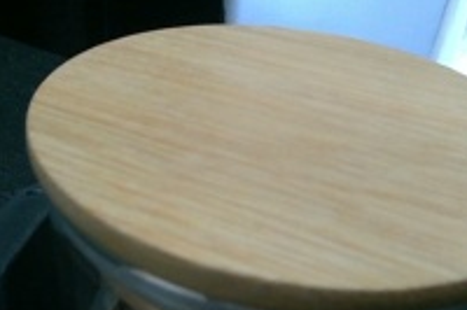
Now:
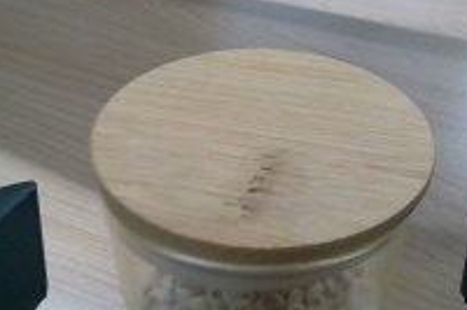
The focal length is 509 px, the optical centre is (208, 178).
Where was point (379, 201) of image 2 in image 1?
moved
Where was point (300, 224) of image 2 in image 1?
moved
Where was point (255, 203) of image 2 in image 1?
moved
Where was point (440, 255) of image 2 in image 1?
out of view
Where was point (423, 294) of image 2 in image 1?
out of view
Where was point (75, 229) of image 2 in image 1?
out of view
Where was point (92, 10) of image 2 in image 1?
out of view
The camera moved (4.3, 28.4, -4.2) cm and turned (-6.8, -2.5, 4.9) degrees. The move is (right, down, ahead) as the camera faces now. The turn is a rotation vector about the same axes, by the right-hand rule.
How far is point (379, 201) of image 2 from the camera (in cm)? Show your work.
Match in image 1: it moved, so can't triangulate
Depth by eye ~ 8.6 cm
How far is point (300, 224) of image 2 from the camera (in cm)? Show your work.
Match in image 1: it moved, so can't triangulate
Depth by eye ~ 8.2 cm
